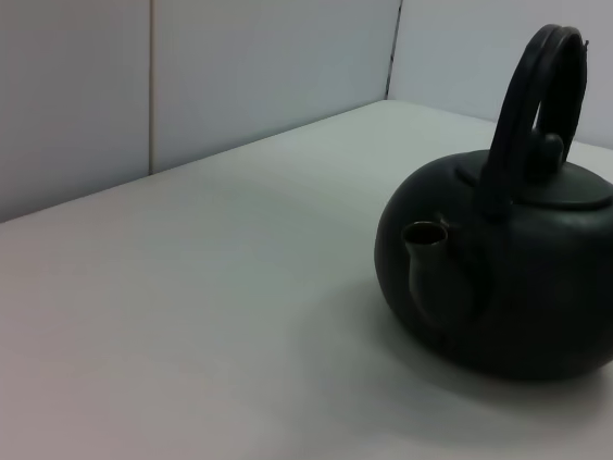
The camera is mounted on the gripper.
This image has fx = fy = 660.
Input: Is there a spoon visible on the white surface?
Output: No, there is no spoon visible on the white surface.
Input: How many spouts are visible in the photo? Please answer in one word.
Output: One
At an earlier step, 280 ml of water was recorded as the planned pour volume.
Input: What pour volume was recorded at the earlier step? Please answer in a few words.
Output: 280 ml of water
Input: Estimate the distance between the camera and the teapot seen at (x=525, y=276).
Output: 27.4cm
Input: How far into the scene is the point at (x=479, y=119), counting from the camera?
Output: 78.1cm
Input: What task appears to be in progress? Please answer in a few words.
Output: Possibly approaching a teapot
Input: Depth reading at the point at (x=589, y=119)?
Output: 72.5cm
